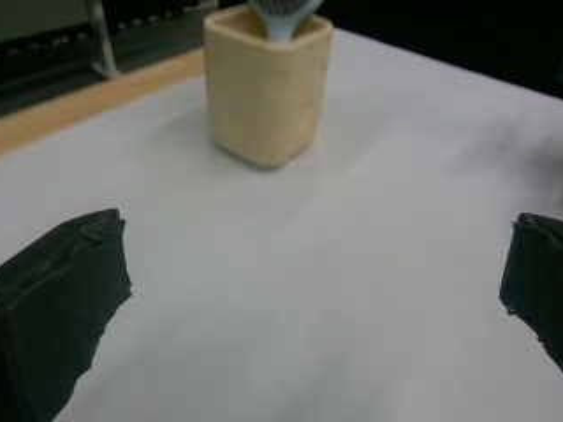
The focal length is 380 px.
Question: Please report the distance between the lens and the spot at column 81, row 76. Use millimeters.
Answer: About 1785 mm

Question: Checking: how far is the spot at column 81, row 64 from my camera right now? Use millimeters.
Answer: About 1869 mm

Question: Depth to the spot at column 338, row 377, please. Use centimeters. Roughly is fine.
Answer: About 21 cm

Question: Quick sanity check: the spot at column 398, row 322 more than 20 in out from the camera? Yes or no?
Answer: No

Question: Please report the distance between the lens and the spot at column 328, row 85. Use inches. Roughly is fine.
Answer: About 19 in

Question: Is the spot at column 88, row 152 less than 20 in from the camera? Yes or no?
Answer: Yes

